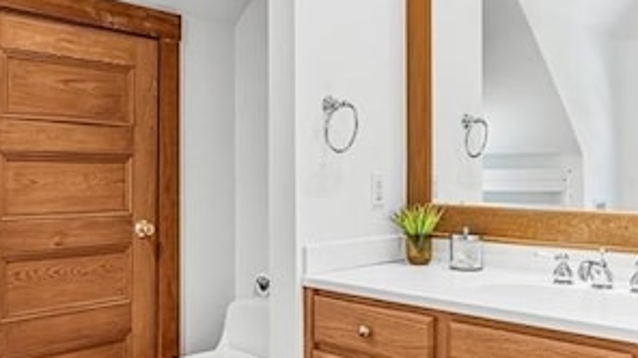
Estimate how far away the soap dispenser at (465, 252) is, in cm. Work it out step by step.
Opposite edges: (465, 227), (465, 272)
Physical size: about 14.3 cm
Size in the image = 272 - 227 = 45 px
Focal length: about 660 px
Distance from the camera = focal length * physical size / size in the image = 660 * 14.3 / 45 = 209.7 cm
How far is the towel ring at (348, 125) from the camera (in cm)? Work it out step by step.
Opposite edges: (337, 97), (340, 154)
Physical size: about 18.6 cm
Size in the image = sqrt((340 - 337)^2 + (154 - 97)^2) = 57 px
Distance from the camera = focal length * physical size / size in the image = 660 * 18.6 / 57 = 215.4 cm
